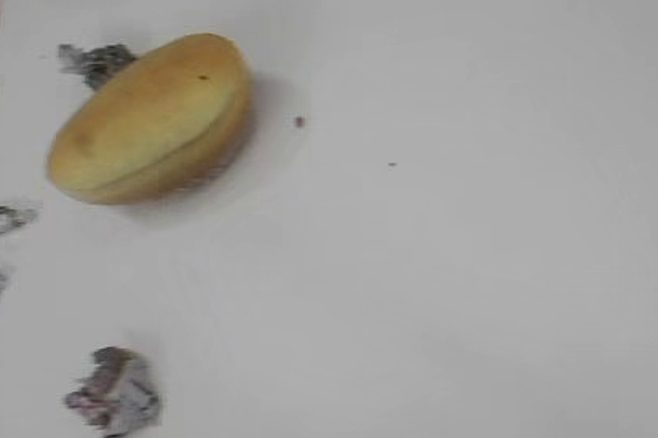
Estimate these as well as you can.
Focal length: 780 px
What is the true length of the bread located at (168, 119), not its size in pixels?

About 111 millimetres, I think.

